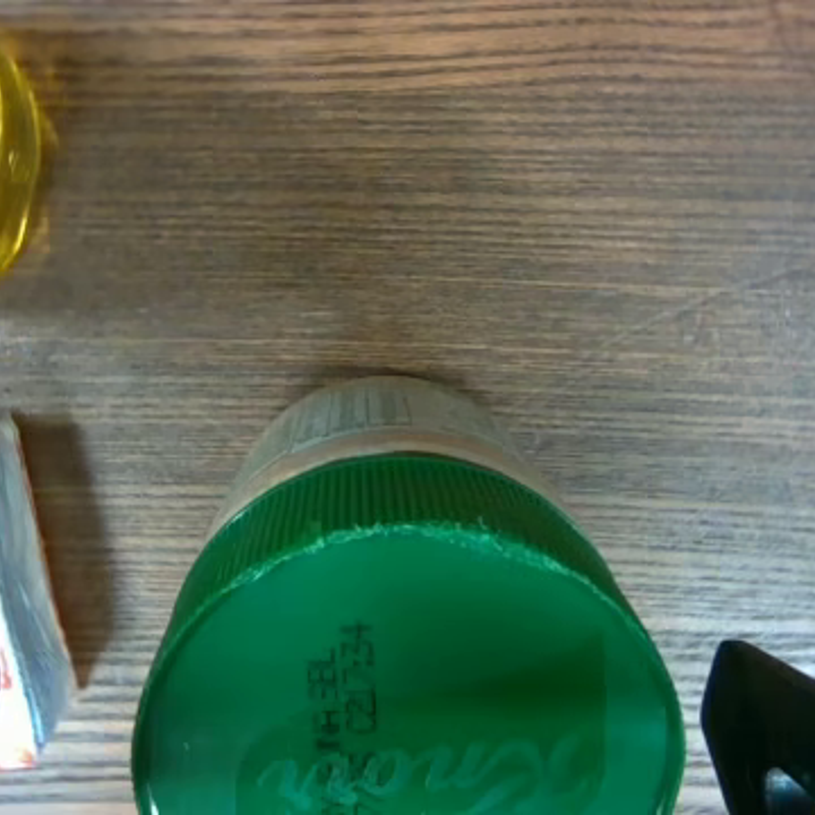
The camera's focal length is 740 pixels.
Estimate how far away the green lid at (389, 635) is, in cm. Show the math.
Real span: about 5.5 cm
Endpoints: (168, 635), (646, 635)
Apparent span = 646 - 168 = 478 px
Depth = focal length * real span / apparent span = 740 * 5.5 / 478 = 8.5 cm
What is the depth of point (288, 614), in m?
0.083
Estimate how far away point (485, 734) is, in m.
0.085
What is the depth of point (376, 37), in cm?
14.5
